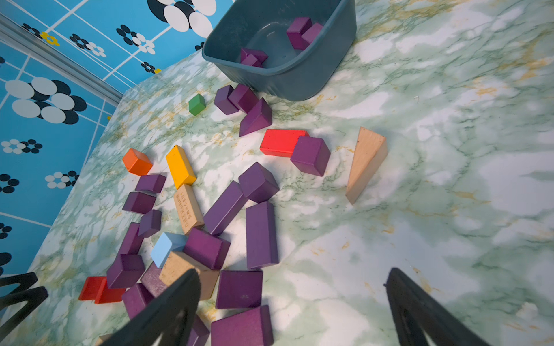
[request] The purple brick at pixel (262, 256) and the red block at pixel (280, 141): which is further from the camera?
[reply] The red block
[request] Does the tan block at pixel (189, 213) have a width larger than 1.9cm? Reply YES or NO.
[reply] YES
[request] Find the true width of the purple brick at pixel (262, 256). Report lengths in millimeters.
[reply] 32mm
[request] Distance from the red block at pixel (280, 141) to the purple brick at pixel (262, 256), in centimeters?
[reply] 12.4cm
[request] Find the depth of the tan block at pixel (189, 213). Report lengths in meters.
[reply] 0.258m
